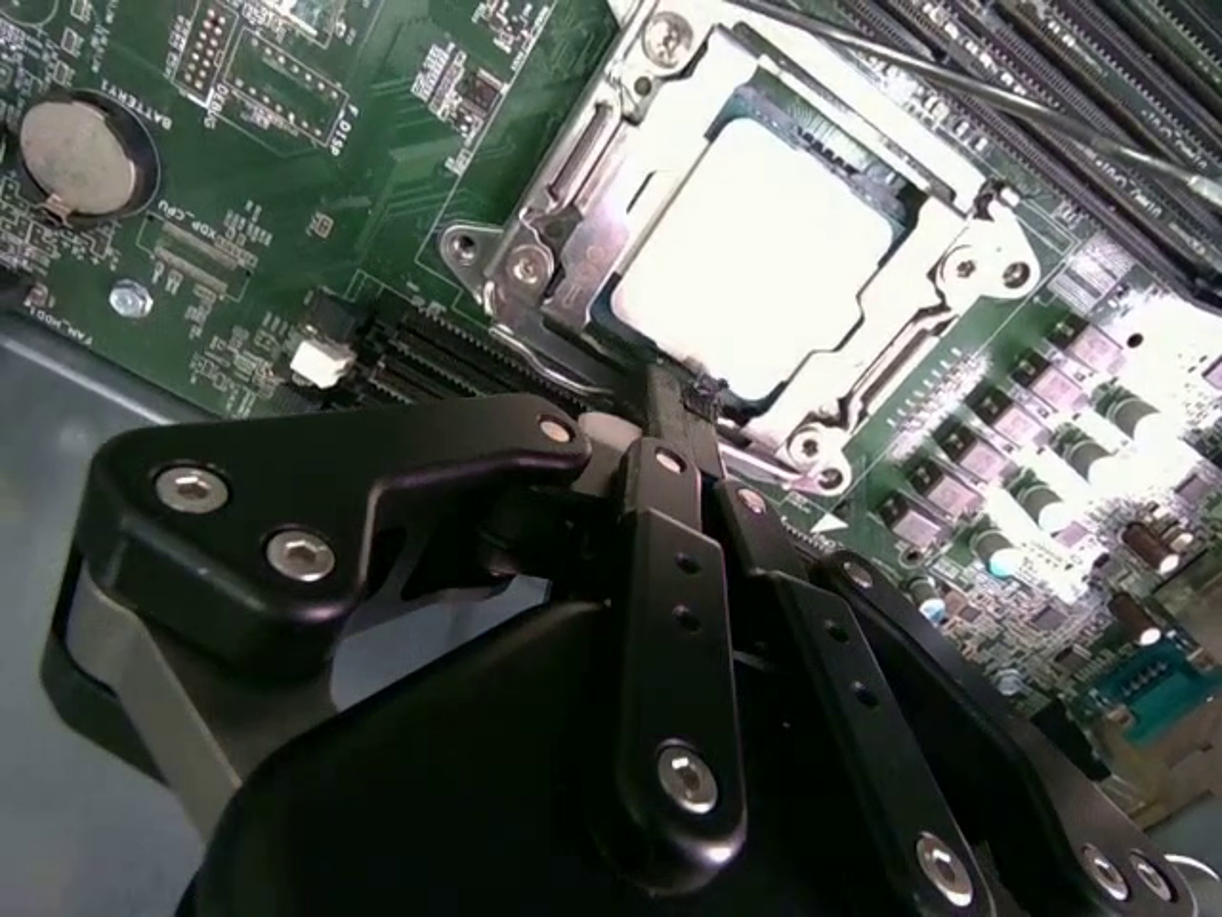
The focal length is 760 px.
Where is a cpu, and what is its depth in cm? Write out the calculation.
Pixel: (755, 258)
Endpoints: (695, 364), (825, 170)
Apparent span = sqrt((825 - 695)^2 + (364 - 170)^2) = 234 px
Physical span ≈ 4.2 cm
Distance = focal length * physical span / apparent span = 760 * 4.2 / 234 = 13.6 cm
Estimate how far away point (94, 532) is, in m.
0.068
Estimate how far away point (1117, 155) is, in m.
0.135
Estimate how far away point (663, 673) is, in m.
0.073
